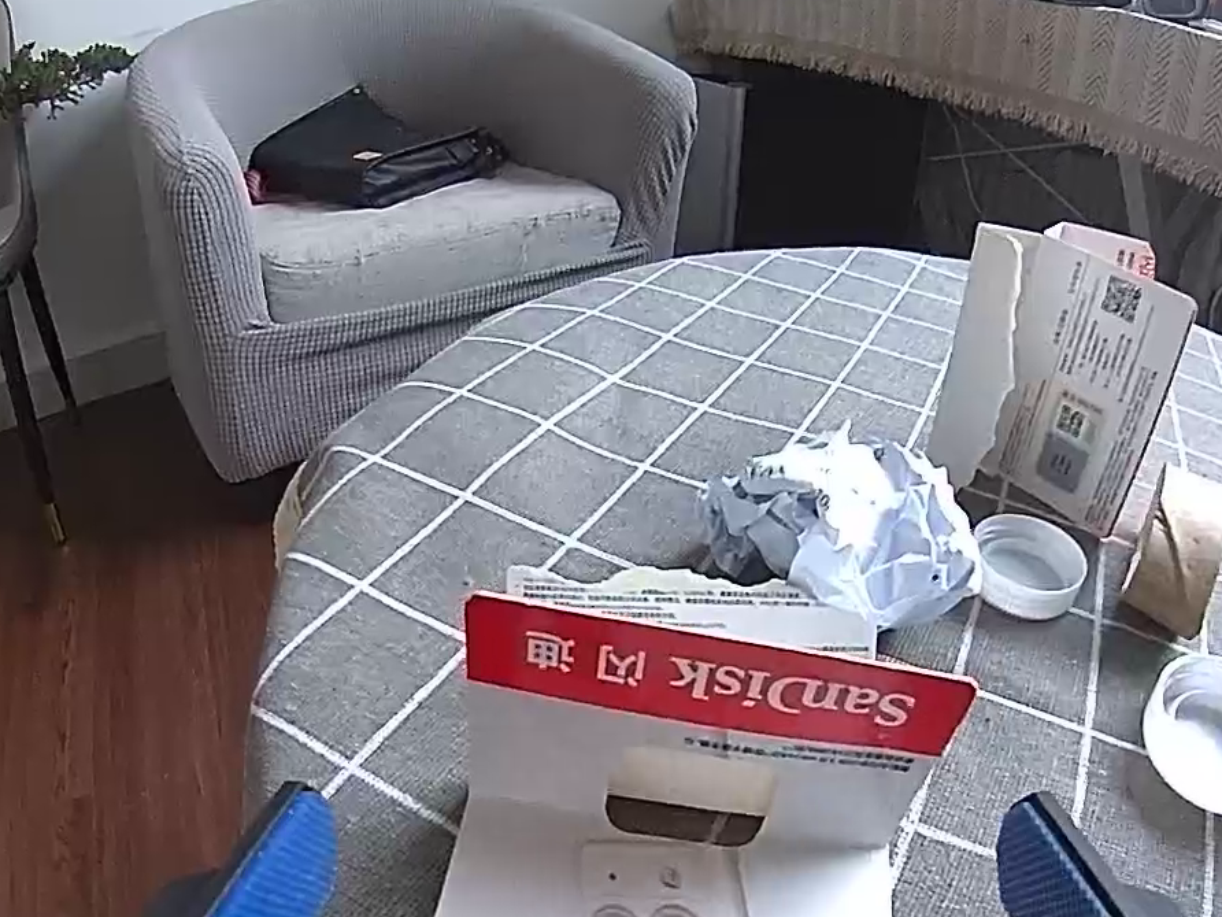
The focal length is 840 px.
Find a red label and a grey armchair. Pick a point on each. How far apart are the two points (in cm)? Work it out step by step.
Red label: at (565, 655), depth ≈ 12.0 cm
Grey armchair: at (297, 309), depth ≈ 85.8 cm
Gap across the image ≈ 49.3 cm
Depth gap = 85.8 - 12.0 = 73.8 cm
Straight-line distance = √(gap across the image² + depth gap²) = √(49.3² + 73.8²) = 88.8 cm
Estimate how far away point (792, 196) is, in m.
1.53
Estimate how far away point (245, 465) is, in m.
0.94
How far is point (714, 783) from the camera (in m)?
0.13
